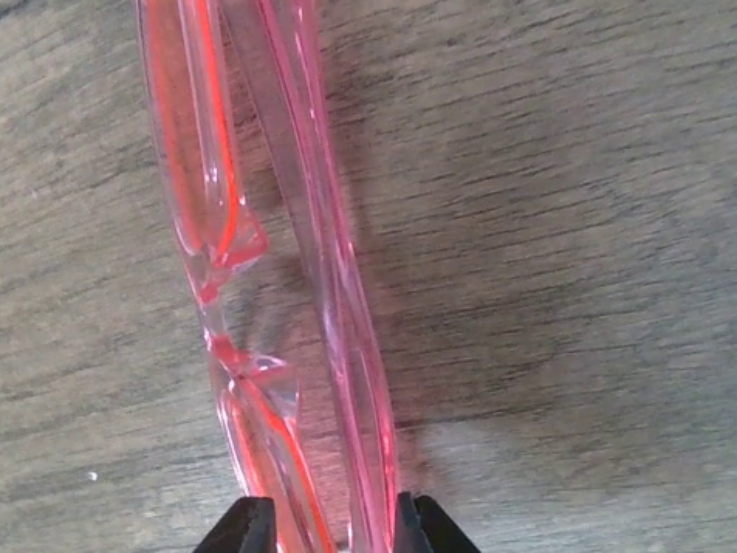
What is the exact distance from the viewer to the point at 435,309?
0.375 feet

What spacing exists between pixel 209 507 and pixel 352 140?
86mm

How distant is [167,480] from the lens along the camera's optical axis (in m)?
0.133

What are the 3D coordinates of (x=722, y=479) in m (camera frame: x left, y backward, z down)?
(-0.062, -0.109, 0.036)

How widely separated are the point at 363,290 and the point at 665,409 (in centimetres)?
5.8

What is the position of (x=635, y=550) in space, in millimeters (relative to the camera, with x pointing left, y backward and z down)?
(-50, -113, 51)

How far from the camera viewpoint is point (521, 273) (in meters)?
0.110

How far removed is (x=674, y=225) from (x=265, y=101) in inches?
2.96

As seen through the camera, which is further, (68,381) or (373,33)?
(68,381)

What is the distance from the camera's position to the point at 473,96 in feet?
0.353

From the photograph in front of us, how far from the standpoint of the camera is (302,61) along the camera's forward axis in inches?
4.43

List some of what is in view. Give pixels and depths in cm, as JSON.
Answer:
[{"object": "sunglasses", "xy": [273, 251], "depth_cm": 11.9}]

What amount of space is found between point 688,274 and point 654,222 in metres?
0.011

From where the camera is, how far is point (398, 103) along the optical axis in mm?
110

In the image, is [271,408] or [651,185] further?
[271,408]

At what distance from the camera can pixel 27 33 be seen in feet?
0.405

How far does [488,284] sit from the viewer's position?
4.41 inches
